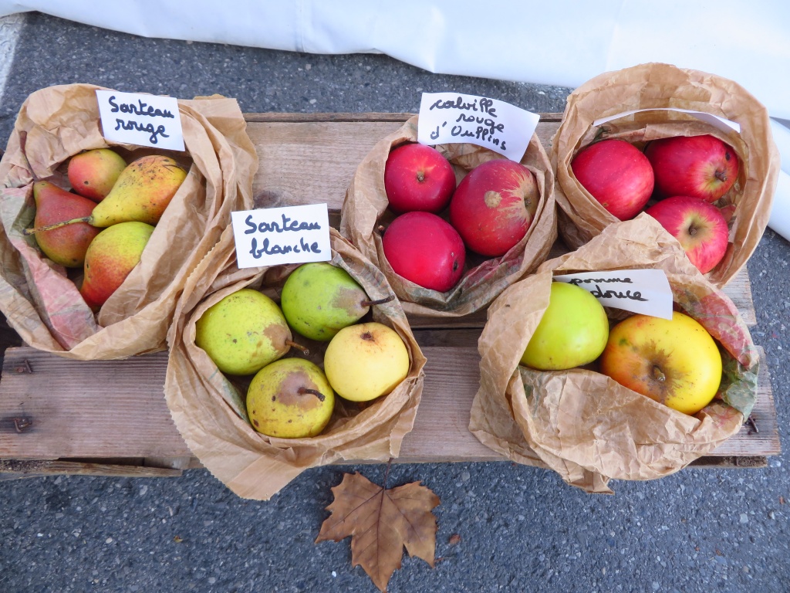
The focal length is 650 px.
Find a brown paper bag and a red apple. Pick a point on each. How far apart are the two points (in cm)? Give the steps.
Brown paper bag: at (595, 401), depth ≈ 40.1 cm
Red apple: at (494, 206), depth ≈ 42.7 cm
Offset in the image plane ≈ 13.7 cm
Depth offset = 42.7 - 40.1 = 2.6 cm
Straight-line distance = sqrt(offset in the image plane^2 + depth offset^2) = sqrt(13.7^2 + 2.6^2) = 13.9 cm
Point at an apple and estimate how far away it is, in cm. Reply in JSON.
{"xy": [665, 360], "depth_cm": 39.7}
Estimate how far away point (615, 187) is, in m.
0.440
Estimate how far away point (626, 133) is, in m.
0.463
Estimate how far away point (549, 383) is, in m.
0.402
